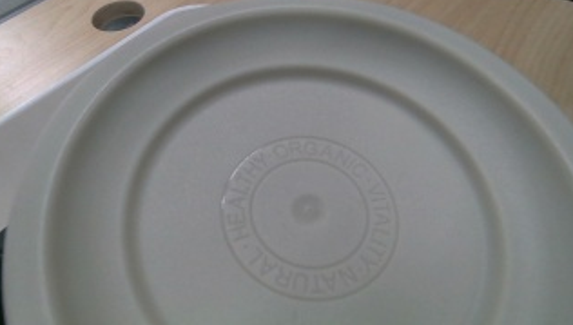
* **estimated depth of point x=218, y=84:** 0.093 m.
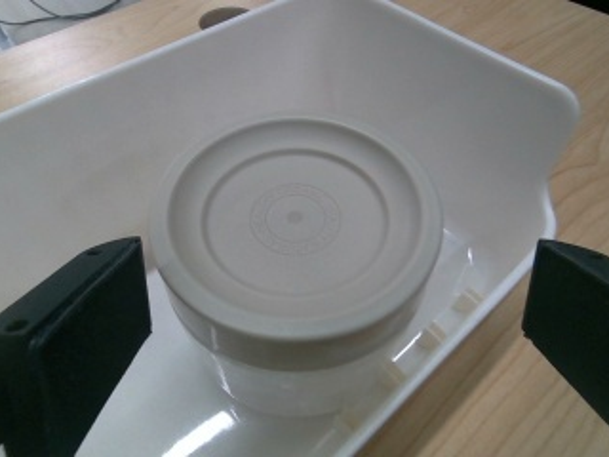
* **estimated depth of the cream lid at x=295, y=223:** 0.115 m.
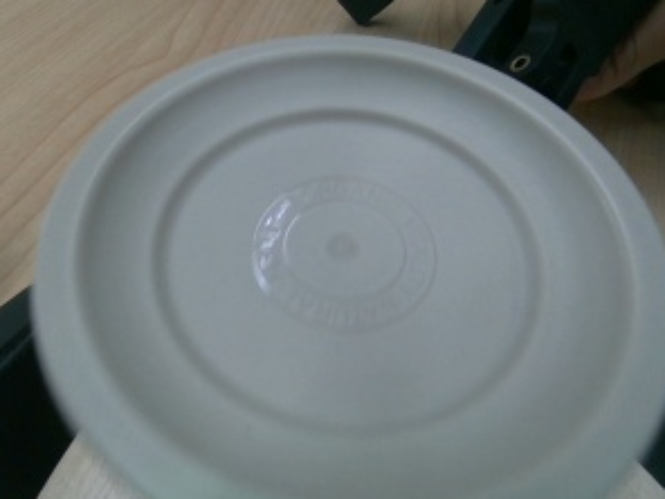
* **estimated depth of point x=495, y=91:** 0.082 m.
